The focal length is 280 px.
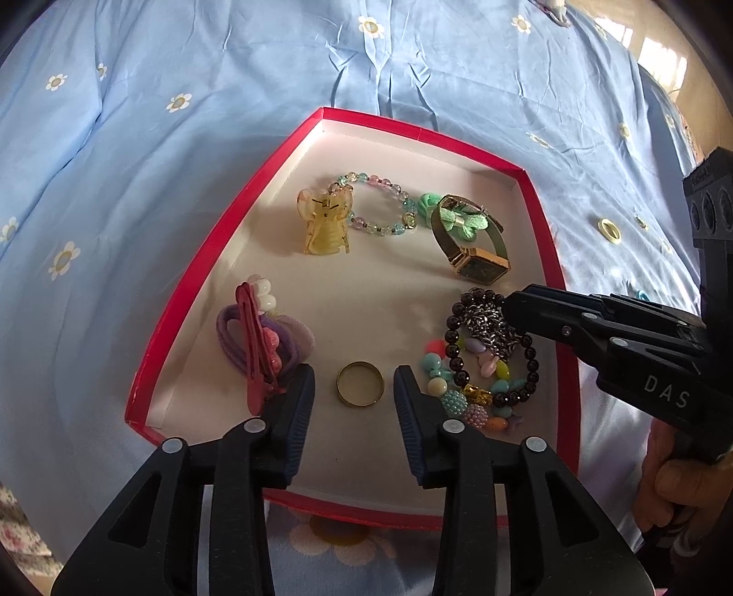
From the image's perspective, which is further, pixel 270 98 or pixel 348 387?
pixel 270 98

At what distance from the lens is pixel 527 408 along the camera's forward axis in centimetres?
12.8

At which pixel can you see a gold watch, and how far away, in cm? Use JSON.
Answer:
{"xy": [477, 262], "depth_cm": 15.7}

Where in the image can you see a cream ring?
[609,229]

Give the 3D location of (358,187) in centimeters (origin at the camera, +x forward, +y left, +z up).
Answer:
(20.4, -0.3, 8.7)

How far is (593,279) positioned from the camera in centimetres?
19.1

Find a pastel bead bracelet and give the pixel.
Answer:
[380, 206]

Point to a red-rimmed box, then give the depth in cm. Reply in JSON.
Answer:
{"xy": [220, 239], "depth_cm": 13.9}

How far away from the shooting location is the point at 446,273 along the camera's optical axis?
0.17 m

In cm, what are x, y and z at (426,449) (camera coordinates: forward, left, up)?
(6.7, -2.0, -3.9)

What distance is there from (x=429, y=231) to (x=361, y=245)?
0.172 feet

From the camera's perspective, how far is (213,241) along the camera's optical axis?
13.4 centimetres

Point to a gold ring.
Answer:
(360,383)

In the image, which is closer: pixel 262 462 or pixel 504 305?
pixel 262 462

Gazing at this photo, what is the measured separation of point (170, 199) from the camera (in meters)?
0.20

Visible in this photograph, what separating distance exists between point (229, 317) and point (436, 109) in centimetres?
38.5

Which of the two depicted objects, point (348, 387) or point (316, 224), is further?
point (316, 224)

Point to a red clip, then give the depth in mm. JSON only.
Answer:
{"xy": [257, 339], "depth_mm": 114}

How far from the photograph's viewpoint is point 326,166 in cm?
21.3

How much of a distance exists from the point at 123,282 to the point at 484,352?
24.5 centimetres

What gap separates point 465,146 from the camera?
0.23 meters

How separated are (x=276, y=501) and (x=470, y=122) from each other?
0.44 metres

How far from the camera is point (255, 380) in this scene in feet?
0.36
